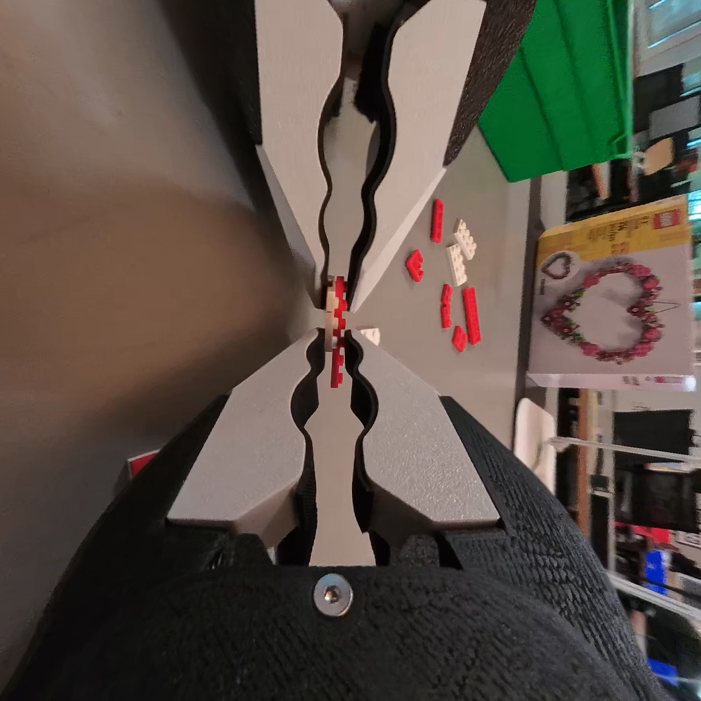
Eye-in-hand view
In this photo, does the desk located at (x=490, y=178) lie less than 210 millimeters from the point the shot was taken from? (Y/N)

N

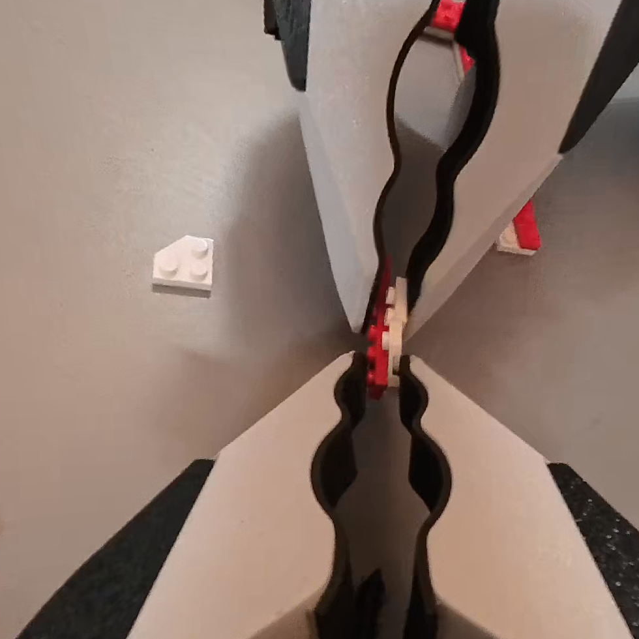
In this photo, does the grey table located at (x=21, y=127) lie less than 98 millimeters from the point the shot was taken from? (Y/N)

N

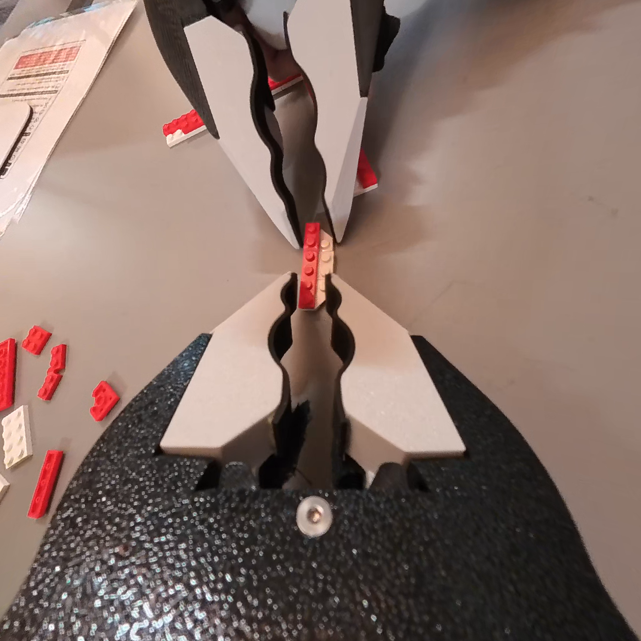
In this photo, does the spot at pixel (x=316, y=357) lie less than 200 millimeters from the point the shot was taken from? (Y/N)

Y

